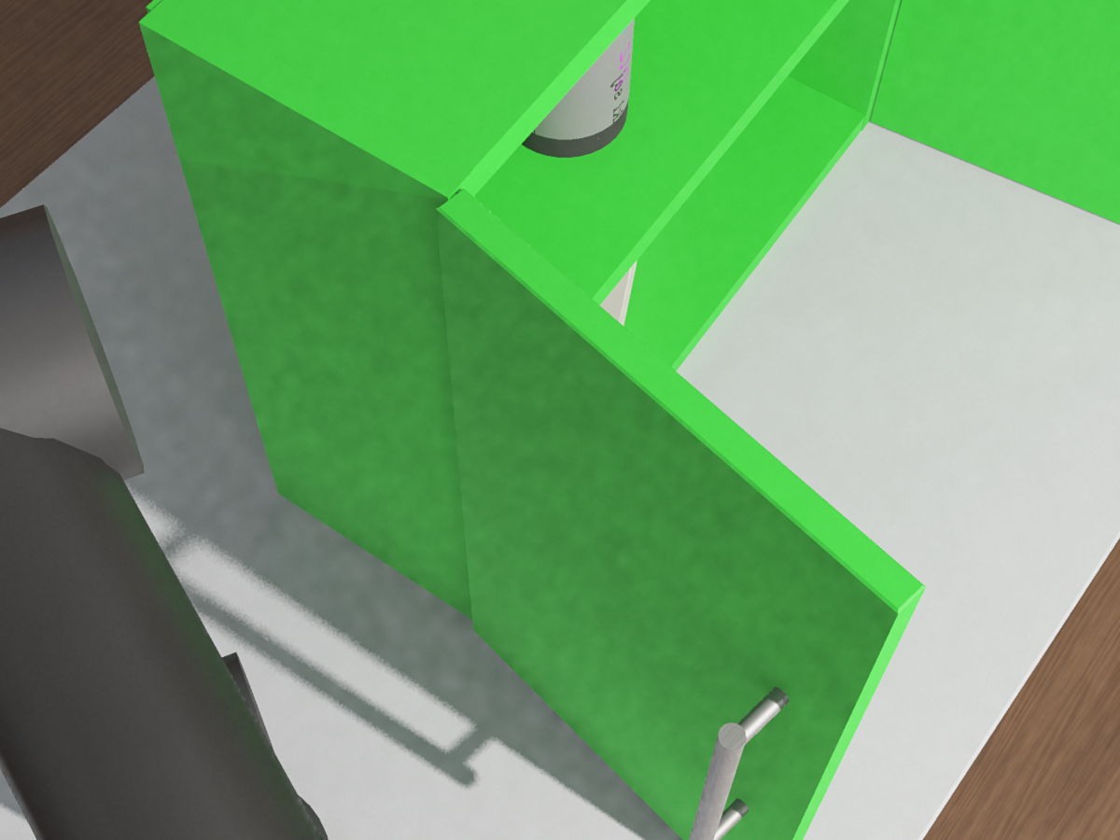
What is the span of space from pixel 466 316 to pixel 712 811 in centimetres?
23.5

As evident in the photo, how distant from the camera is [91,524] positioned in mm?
383

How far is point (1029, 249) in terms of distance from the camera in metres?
1.104

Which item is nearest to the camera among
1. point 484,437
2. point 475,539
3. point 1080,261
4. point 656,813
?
point 484,437

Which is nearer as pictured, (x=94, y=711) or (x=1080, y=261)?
(x=94, y=711)

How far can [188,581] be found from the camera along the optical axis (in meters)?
0.976

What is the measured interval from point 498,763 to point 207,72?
1.436 ft

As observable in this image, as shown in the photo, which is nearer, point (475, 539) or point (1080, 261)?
point (475, 539)

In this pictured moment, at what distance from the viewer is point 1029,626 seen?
0.967m

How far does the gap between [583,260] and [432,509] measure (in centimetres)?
15.3

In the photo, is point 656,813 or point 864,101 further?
point 864,101

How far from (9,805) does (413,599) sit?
9.80 inches

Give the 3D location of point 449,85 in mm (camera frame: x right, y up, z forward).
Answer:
(-43, 130, 643)

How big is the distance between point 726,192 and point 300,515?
35.7 cm

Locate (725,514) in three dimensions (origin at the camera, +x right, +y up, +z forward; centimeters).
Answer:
(5.9, -3.4, 58.8)

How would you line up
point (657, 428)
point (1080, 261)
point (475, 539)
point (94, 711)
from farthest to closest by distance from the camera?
point (1080, 261) → point (475, 539) → point (657, 428) → point (94, 711)

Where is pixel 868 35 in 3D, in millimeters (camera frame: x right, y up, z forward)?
(202, 252, 1081)

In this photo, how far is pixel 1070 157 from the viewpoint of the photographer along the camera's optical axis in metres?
1.087

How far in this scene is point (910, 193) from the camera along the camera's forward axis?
3.696 ft

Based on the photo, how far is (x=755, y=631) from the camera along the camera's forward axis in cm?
63.5

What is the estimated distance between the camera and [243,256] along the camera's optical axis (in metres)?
0.769

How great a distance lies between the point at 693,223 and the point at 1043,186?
0.795 feet

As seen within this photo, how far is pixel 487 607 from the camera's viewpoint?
904 mm
